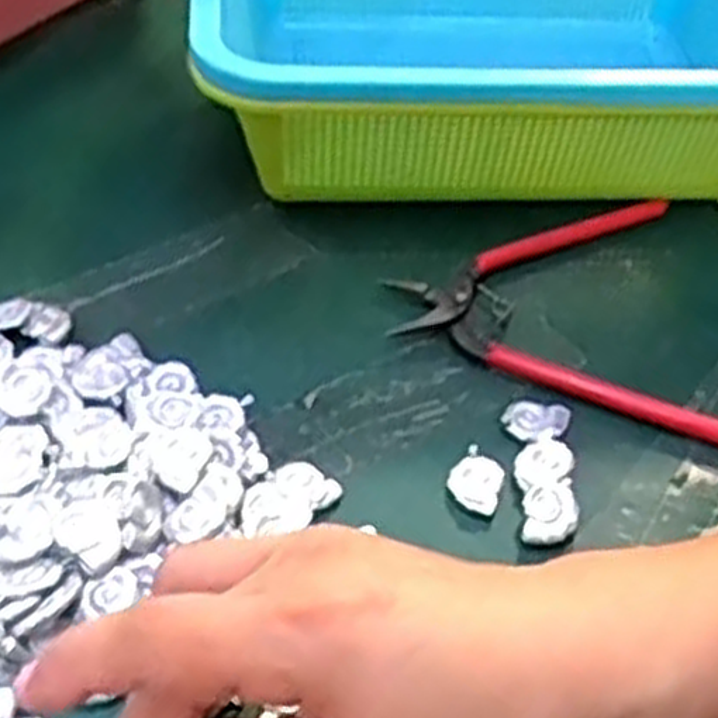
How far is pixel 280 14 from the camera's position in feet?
1.85

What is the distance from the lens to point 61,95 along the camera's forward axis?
0.55 m

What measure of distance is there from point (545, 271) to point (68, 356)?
0.645 feet

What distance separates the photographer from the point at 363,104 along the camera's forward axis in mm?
424

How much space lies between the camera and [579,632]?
0.842ft

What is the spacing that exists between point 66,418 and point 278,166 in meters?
0.15

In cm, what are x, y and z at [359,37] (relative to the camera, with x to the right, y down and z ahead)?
(0.0, -16.6, 57.1)

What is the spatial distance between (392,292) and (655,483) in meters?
0.13

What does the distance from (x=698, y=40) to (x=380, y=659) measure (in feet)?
1.34

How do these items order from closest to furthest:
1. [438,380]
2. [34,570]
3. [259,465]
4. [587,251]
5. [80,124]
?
[34,570], [259,465], [438,380], [587,251], [80,124]

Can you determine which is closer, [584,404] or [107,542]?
[107,542]

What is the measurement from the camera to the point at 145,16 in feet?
1.94

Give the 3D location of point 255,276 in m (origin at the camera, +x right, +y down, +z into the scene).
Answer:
(-0.043, -0.034, 0.459)

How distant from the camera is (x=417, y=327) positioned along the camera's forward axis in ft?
1.43

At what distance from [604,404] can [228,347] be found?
14.5cm

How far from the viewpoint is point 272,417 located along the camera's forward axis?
40.9 cm

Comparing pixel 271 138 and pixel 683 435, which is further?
pixel 271 138

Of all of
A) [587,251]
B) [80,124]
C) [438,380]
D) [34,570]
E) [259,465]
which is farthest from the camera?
[80,124]

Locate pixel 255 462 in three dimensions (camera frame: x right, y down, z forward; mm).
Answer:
(-36, 36, 383)

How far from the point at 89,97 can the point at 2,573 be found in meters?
0.29

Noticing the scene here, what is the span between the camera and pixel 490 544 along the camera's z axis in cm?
37.1

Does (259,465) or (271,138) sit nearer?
(259,465)

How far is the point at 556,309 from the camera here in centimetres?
45.5
